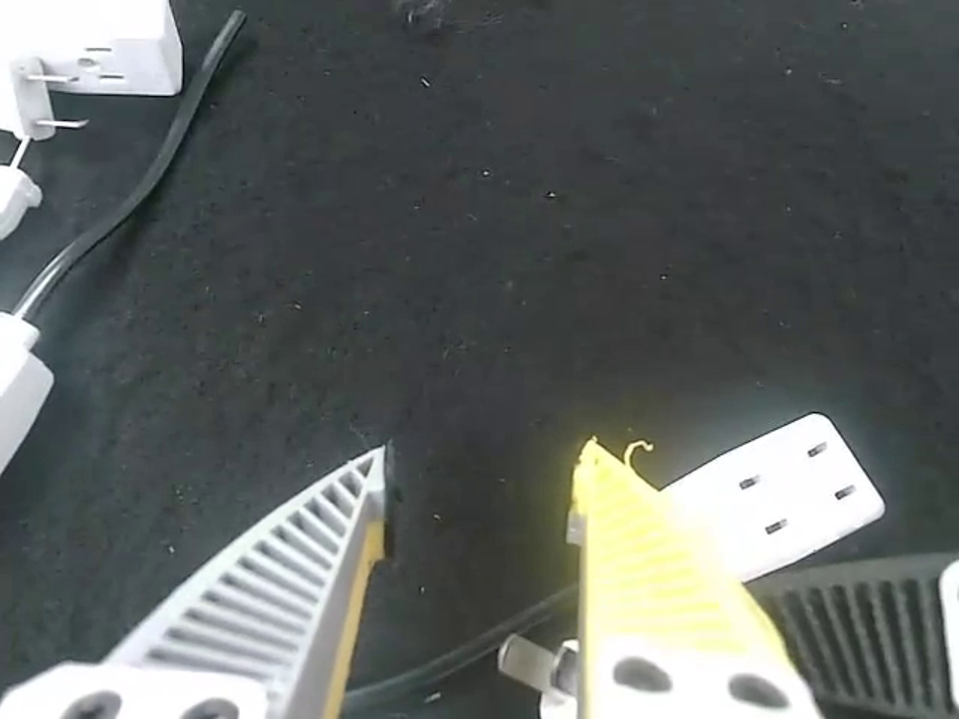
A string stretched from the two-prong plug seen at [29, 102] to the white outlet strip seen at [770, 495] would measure 9.1 inches.
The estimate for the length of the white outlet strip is 1.6 inches.
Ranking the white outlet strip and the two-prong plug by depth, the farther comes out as the two-prong plug.
